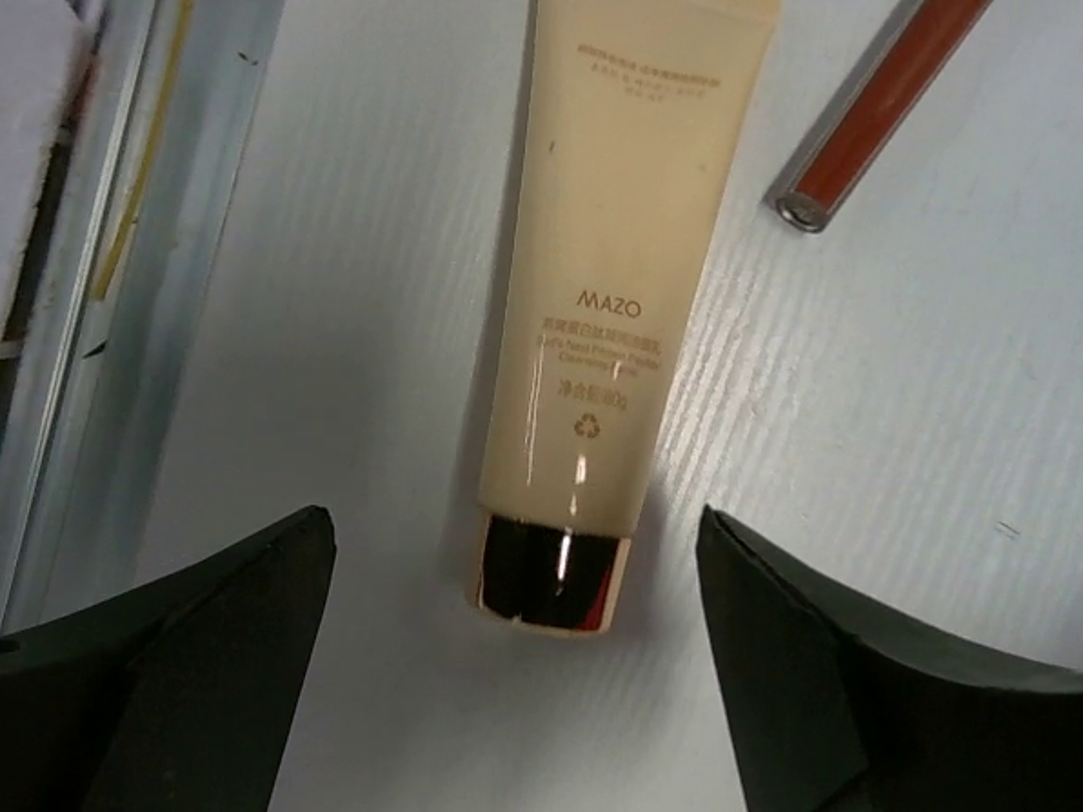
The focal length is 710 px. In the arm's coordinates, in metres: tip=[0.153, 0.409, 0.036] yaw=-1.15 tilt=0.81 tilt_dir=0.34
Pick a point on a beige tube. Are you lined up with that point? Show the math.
Beige tube: at (642, 82)
Going straight down, the gripper lands at: (513, 525)
Offset right in the picture ≈ 0.027 m
Offset up in the picture ≈ 0.094 m
Picture right, in the arm's axes = (cos(yaw), sin(yaw)) = (cos(-1.15), sin(-1.15)) = (0.408, -0.913)
Picture up, in the arm's axes = (-sin(yaw), cos(yaw)) = (0.913, 0.408)
Move = offset right × picture right + offset up × picture up = 0.027 × (0.408, -0.913) + 0.094 × (0.913, 0.408) = (0.097, 0.014) m
Goal = tip + move = (0.153, 0.409) + (0.097, 0.014) = (0.250, 0.423) m
Length of the move = √(0.097² + 0.014²) = 0.098 m
Lined up (within 0.02 m)? 0.098 ≥ 0.02, so no
